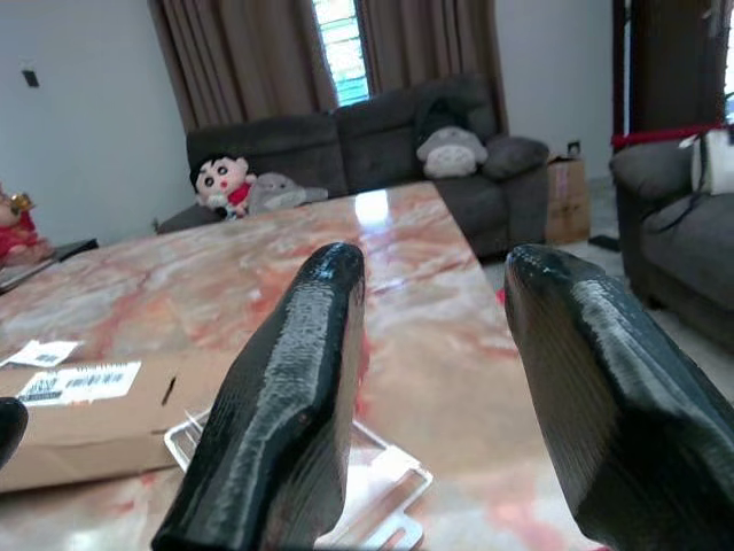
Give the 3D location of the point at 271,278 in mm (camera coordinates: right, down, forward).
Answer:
(-127, 15, 642)

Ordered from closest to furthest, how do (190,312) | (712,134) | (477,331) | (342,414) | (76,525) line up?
(342,414)
(76,525)
(477,331)
(190,312)
(712,134)

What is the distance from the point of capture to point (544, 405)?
0.083 meters

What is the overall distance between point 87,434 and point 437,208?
0.616m

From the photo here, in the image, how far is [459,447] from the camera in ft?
0.953

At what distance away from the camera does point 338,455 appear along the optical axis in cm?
6.5

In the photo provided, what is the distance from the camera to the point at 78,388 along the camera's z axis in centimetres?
40.7

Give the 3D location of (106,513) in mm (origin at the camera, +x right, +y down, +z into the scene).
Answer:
(-165, 158, 298)

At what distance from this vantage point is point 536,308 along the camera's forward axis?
3.20 inches

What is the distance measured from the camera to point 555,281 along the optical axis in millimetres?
75

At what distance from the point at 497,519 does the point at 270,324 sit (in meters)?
0.228

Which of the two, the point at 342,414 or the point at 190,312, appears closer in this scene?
the point at 342,414

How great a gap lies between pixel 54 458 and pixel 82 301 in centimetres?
47.6

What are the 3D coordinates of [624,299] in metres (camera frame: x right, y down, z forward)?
(0.039, 0.005, 0.068)

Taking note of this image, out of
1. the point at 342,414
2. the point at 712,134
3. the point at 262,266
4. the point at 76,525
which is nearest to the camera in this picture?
the point at 342,414

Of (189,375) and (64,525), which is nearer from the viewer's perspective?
(64,525)

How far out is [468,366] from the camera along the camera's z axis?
36.7cm

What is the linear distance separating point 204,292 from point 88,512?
372 mm

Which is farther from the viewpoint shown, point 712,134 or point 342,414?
point 712,134

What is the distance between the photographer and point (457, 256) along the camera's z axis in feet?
1.912

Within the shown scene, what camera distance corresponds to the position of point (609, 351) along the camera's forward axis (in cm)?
6.1

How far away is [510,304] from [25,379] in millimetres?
482

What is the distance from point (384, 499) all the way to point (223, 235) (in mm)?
758
